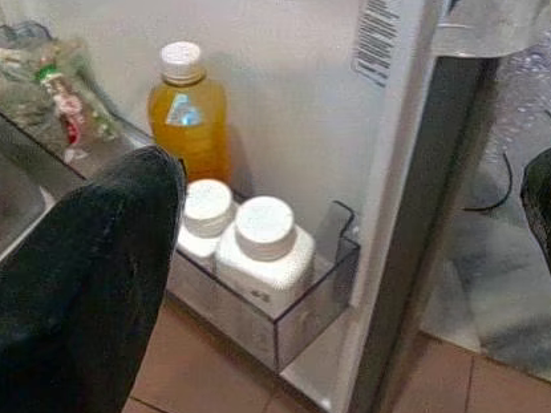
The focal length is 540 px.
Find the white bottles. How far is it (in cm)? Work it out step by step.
Position in the image: (248, 243)
Opposite edges: (233, 225), (307, 284)
Apparent size = √((307 − 233)² + (284 − 225)²) = 95 px
Real size ≈ 6.6 cm
Depth = focal length × real size ÷ apparent size = 540 × 6.6 ÷ 95 = 37.5 cm
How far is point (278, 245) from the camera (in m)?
0.362
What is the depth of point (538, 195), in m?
0.098
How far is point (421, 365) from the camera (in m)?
0.862
